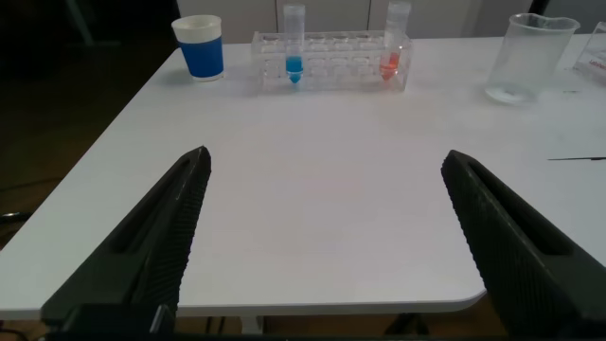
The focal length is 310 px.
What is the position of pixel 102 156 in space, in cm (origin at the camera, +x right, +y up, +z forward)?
(-24.0, 1.6, 37.5)

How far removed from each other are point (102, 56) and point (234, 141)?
119.51 inches

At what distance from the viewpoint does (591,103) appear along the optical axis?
442 millimetres

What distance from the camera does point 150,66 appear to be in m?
2.540

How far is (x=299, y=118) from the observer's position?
0.429 metres

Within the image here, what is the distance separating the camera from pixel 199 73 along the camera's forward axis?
0.517 m

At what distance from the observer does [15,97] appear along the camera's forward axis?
219.7cm

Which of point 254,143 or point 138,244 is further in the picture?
point 254,143

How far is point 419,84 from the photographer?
0.499 m

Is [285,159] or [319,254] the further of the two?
[285,159]

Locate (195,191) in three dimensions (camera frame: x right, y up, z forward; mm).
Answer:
(-34, -7, 102)

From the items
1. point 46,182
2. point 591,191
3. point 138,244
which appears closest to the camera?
point 138,244

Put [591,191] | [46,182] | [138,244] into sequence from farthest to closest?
[46,182]
[591,191]
[138,244]

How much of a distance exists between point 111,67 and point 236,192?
9.245ft

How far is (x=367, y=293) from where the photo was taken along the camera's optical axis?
234 mm

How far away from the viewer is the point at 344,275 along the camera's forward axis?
247 mm

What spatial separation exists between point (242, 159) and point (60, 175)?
162.8 centimetres

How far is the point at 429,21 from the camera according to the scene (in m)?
1.138

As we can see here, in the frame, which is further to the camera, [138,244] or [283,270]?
[283,270]

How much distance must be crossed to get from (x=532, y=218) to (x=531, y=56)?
44.5cm

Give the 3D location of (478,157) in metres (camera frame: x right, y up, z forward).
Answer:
(0.211, 0.014, 0.354)

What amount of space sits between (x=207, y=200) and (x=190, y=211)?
0.227 meters

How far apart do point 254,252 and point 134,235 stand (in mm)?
195
